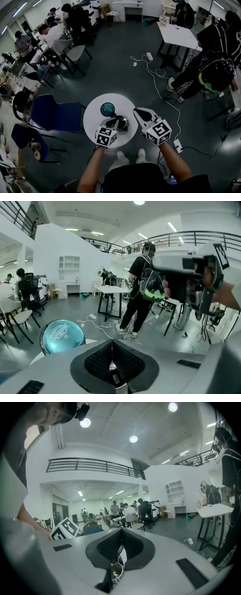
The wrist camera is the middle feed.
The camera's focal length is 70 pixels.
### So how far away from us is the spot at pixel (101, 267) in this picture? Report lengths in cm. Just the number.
430.0

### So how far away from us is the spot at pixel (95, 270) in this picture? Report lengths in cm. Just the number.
414.4

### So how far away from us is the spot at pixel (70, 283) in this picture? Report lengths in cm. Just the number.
309.8

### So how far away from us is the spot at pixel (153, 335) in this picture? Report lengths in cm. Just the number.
155.5

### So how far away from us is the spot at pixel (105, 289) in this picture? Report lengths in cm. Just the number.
167.9

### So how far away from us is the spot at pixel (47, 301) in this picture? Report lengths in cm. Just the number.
237.3

